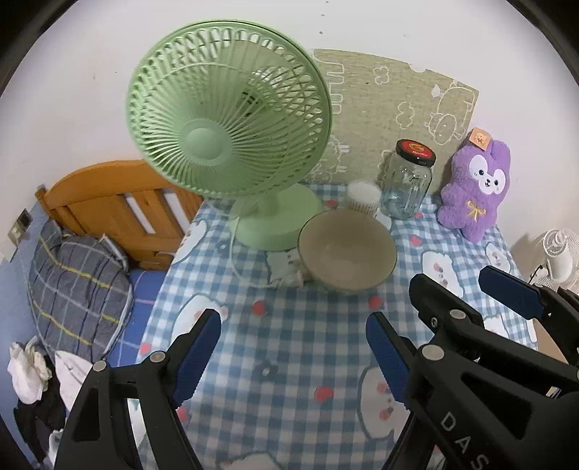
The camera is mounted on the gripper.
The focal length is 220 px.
If a robot told to pick up whichever of the green fan or the purple plush toy is on the left grabbed the wrong one, which did it grab?
the purple plush toy
Which vertical line of a 3x3 composition grid lies closer to the purple plush toy: left or right?
right
